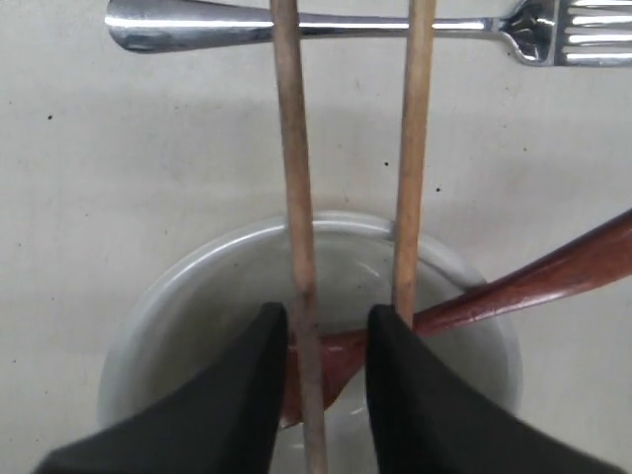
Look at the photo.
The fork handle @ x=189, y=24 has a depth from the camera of 167 millimetres.
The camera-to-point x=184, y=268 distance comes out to 133 millimetres.
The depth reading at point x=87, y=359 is 197 millimetres.
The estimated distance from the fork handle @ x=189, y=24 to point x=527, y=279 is 135 millimetres.
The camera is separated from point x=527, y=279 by 133 millimetres.
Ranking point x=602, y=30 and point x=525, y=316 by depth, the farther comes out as point x=525, y=316.
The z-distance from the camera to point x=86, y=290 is 189 millimetres.
